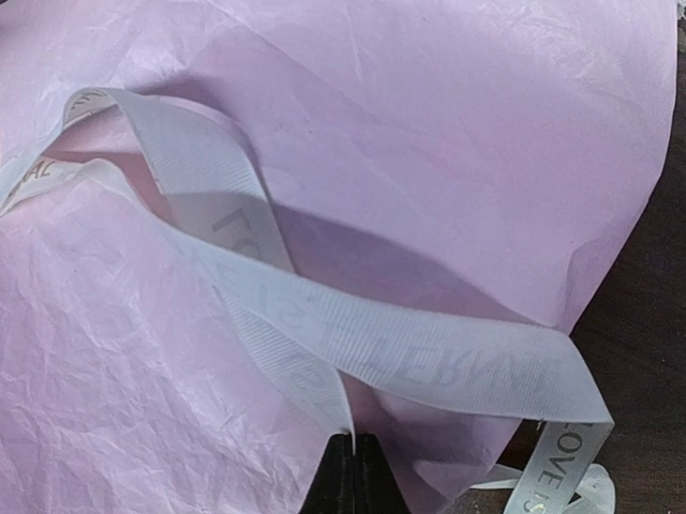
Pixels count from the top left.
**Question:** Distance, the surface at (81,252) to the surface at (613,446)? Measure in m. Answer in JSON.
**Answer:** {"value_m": 0.255}

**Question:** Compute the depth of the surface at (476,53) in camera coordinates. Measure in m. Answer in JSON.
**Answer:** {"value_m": 0.127}

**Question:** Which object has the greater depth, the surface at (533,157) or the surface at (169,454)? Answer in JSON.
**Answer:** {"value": "surface at (533,157)"}

